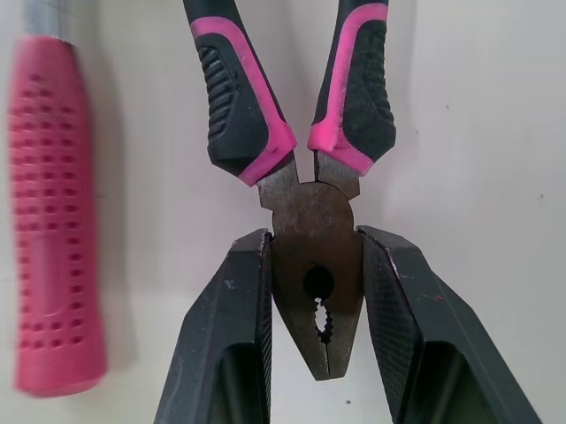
Is it more than 28 cm from the camera to point (467, 47)?
Answer:
no
What's the distance to point (30, 282) from the camera position?
Answer:
10.0 cm
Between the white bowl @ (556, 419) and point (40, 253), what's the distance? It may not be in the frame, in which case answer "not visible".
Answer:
not visible
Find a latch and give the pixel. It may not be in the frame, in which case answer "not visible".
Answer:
not visible
How much distance separates the camera from the pliers @ (313, 221)? It may not be in the frame, in which case answer "not visible".
Answer:
9.1 cm
